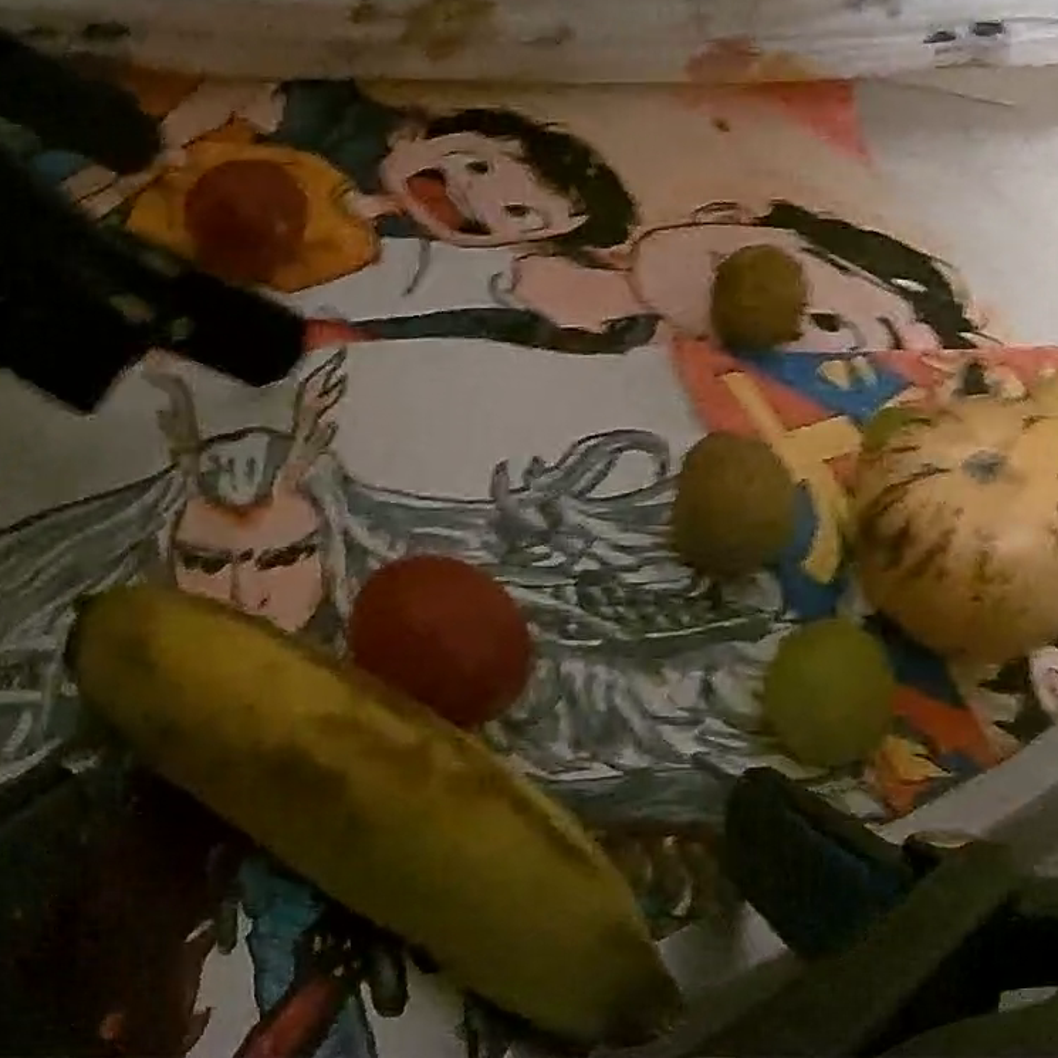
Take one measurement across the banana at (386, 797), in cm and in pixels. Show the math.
True size ≈ 3.0 cm
Edge pixels: (324, 891), (440, 717)
Apparent size = √((440 - 324)² + (891 - 717)²) = 209 px
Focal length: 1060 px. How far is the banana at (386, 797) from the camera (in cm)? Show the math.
Distance from the camera = focal length × true size / apparent size = 1060 × 3.0 / 209 = 15.2 cm
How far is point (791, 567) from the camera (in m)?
0.22
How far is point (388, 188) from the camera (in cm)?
30.5
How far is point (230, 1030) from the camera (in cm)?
13.8
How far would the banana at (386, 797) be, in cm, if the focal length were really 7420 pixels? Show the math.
Distance from the camera = focal length × true size / apparent size = 7420 × 3.0 / 209 = 106.5 cm
